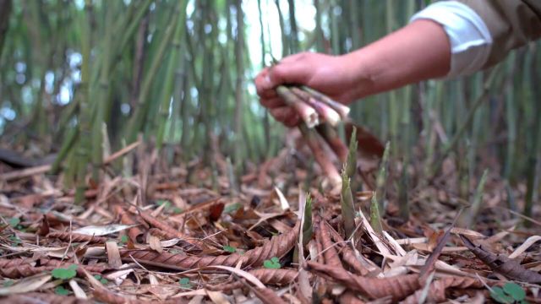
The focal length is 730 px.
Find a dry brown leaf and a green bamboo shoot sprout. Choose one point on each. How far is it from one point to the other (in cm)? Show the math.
Dry brown leaf: pixel (225, 260), depth ≈ 68.1 cm
Green bamboo shoot sprout: pixel (347, 204), depth ≈ 68.9 cm
Gap in the image plane ≈ 12.6 cm
Depth gap = 68.9 - 68.1 = 0.8 cm
Total distance = √(gap in the image plane² + depth gap²) = √(12.6² + 0.8²) = 12.6 cm
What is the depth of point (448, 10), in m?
0.863
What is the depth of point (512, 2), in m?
0.845
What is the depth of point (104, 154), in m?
0.989
